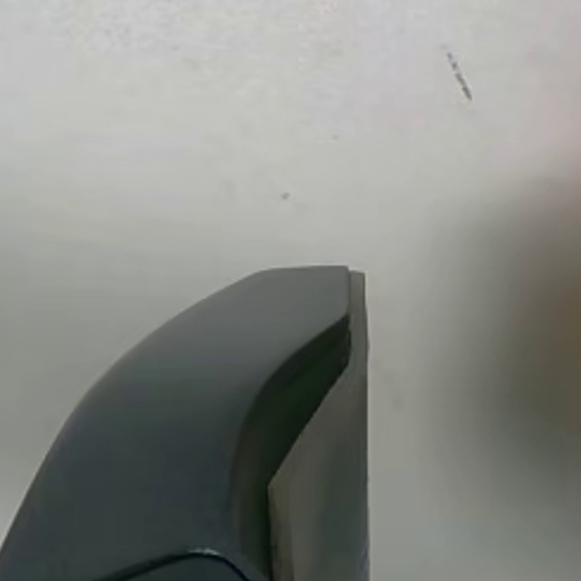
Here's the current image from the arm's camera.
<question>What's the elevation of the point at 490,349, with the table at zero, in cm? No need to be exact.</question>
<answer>approximately 0 cm</answer>
